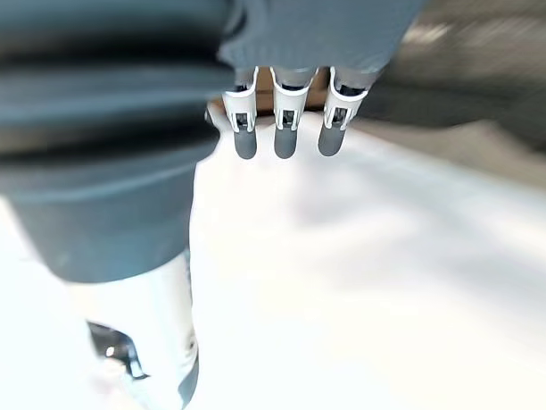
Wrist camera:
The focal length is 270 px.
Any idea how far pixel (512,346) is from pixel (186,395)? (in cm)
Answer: They're about 14.3cm apart.
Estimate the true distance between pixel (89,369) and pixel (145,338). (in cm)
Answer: Roughly 14.1cm.
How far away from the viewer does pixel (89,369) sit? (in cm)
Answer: Its depth is about 15.8cm.
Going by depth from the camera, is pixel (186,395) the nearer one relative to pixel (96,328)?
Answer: No.
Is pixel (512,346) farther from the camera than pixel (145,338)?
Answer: Yes.
